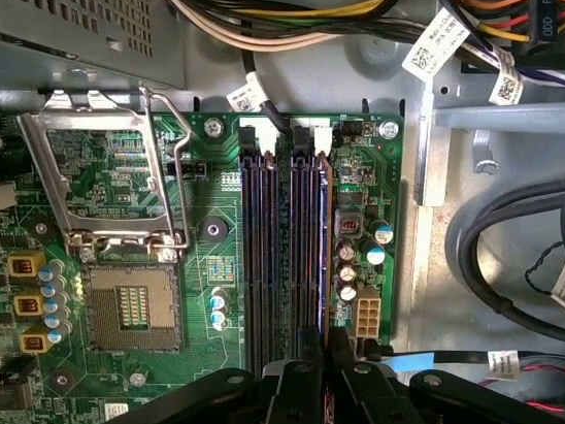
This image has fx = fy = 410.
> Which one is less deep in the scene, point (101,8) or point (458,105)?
point (101,8)
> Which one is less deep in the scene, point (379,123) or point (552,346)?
point (379,123)
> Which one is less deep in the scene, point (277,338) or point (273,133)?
point (273,133)
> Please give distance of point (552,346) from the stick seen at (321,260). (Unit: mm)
137
